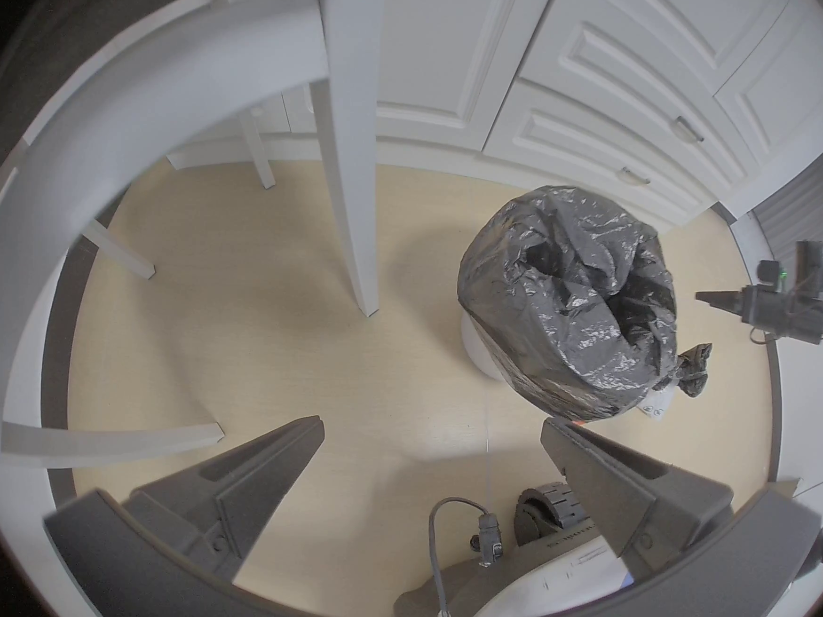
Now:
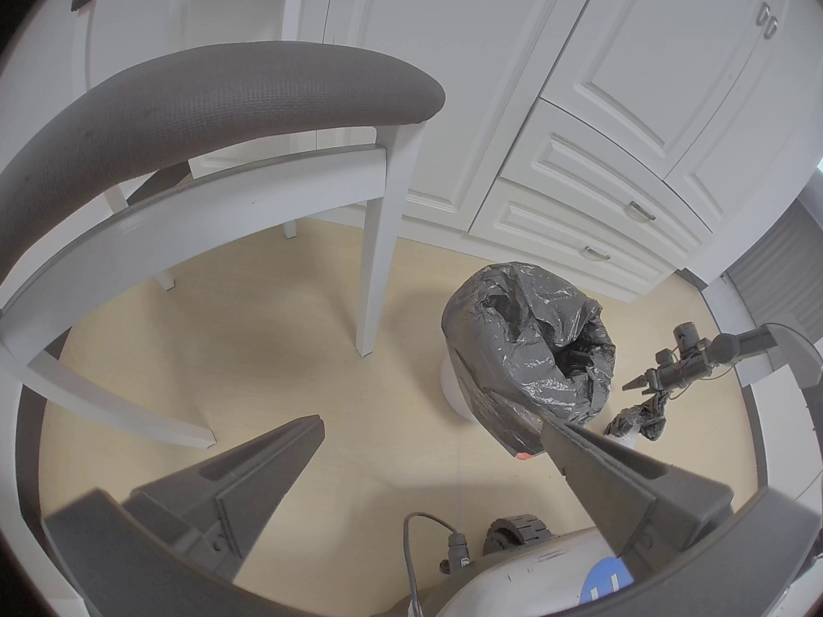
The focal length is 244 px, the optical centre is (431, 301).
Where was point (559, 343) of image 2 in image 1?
[612, 290]
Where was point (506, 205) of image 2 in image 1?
[528, 115]
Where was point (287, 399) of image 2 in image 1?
[289, 378]
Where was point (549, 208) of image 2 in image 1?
[581, 118]
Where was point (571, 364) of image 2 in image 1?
[626, 316]
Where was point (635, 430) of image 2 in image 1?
[674, 384]
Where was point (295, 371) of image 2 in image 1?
[293, 344]
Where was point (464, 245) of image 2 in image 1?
[478, 168]
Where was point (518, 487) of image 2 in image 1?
hidden
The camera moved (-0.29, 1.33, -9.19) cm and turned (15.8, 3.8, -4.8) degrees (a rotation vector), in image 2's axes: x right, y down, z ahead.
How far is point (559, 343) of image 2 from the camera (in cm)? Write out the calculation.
In image 1: (612, 290)
Lens distortion: too large to triangulate
Depth: about 33.1 cm
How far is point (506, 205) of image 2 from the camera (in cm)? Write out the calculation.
In image 1: (528, 115)
Lens distortion: too large to triangulate
Depth: about 55.2 cm
